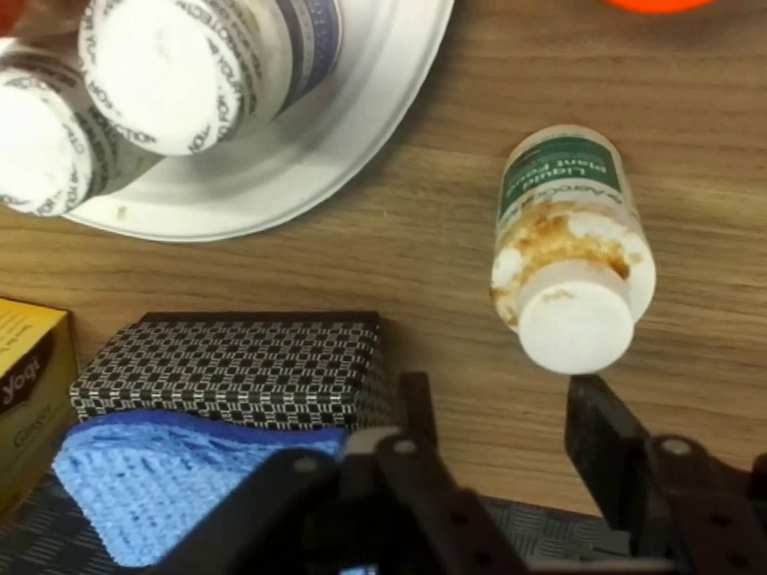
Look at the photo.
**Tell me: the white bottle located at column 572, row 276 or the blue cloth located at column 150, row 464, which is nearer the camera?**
The white bottle

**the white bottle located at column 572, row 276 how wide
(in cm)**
3.8 cm

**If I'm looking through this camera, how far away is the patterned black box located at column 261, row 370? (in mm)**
245 mm

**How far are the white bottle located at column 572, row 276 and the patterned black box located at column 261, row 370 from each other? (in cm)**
13.1 cm

